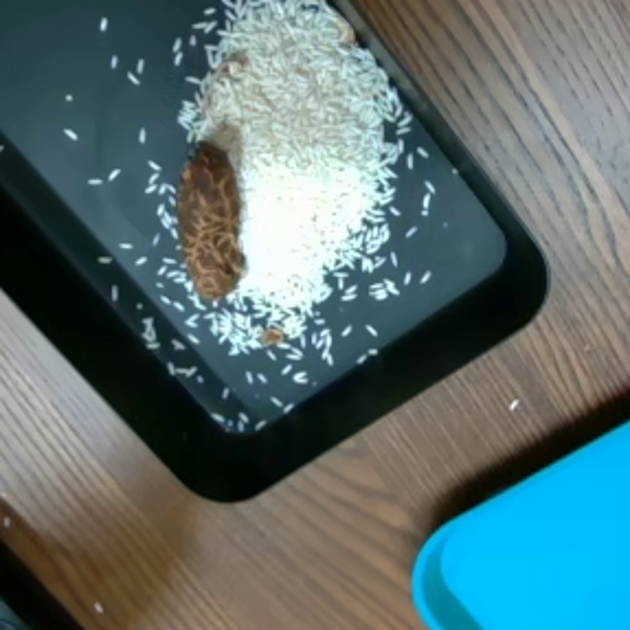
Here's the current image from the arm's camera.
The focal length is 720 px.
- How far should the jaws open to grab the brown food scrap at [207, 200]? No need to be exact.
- 1 inch.
